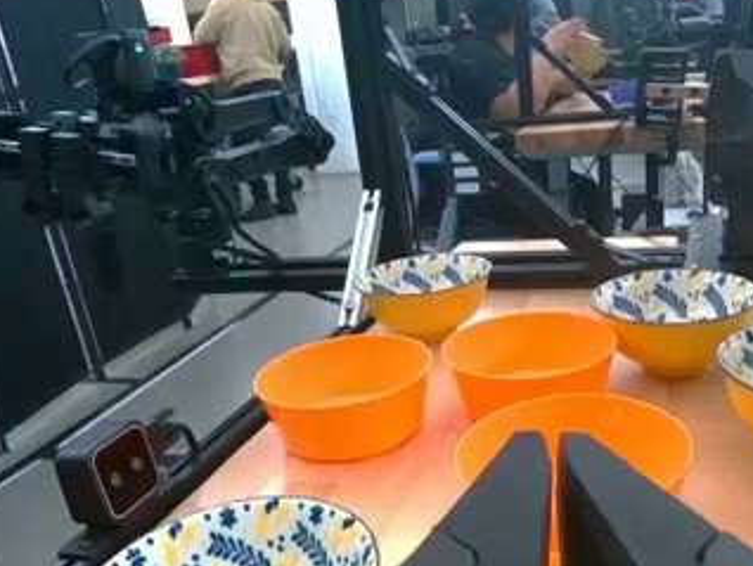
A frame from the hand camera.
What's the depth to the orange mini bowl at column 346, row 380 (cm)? Approx. 58.6cm.
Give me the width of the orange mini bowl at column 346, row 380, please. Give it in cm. Approx. 10.2cm.
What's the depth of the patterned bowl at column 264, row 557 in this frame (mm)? Approx. 342mm.
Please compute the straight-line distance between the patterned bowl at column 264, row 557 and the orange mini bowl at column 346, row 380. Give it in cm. Approx. 25.4cm.
